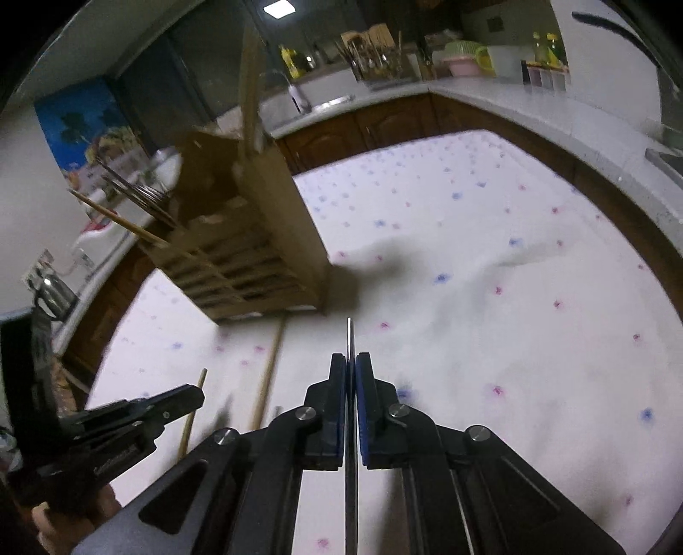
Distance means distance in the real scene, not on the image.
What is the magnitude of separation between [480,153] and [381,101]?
858mm

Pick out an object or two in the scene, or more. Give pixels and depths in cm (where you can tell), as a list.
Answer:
- kitchen counter (491, 94): 46.4 cm
- thin metal chopstick (349, 337)

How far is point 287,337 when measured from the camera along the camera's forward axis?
0.735 ft

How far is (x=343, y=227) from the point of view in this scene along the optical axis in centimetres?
31.0

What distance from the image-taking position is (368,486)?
0.122 meters

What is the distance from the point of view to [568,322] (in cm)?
13.4

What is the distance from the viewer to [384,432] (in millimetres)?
67

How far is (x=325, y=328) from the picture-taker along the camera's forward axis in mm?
216

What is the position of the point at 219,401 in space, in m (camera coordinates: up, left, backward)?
(-0.096, 0.113, -0.200)

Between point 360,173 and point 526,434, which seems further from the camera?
point 360,173

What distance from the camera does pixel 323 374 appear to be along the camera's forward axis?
18.7 cm

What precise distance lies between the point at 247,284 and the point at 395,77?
151.3cm

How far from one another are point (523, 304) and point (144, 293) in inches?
24.60

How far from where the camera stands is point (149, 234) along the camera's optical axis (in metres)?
0.191

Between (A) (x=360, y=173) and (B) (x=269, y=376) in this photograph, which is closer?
(B) (x=269, y=376)

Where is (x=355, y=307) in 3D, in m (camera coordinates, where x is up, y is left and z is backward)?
(-0.012, -0.007, -0.219)

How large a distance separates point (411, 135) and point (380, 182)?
905 millimetres

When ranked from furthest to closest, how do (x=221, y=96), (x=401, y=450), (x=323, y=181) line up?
(x=221, y=96) > (x=323, y=181) > (x=401, y=450)
